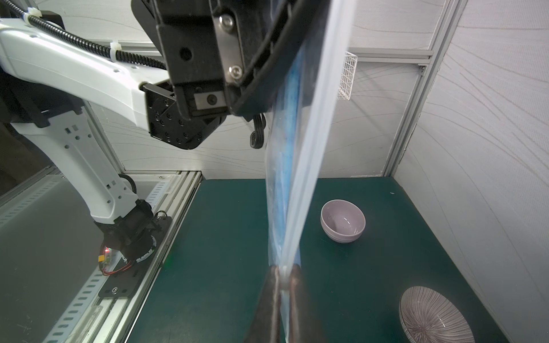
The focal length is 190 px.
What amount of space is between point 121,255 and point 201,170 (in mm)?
341

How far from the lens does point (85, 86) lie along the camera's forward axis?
21.7 centimetres

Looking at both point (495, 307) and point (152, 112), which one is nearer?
point (152, 112)

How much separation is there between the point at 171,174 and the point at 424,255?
0.84 meters

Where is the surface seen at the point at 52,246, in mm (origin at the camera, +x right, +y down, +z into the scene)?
(-576, 186, 484)

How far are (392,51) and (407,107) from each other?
18.6 centimetres

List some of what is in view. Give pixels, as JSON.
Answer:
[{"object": "blue rulers", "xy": [289, 97]}]

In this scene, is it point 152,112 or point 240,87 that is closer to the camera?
point 240,87

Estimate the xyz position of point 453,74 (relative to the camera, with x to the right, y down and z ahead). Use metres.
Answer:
(0.459, -0.231, 0.513)

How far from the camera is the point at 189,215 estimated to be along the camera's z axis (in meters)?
0.58

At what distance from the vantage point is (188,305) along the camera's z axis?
40.1 cm

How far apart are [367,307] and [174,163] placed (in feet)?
2.36

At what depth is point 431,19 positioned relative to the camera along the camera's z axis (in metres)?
0.53

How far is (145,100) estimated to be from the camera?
0.679 feet

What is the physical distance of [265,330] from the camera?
0.198 ft

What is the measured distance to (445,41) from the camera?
1.732 feet

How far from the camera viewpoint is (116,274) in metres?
0.43

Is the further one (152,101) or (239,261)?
(239,261)
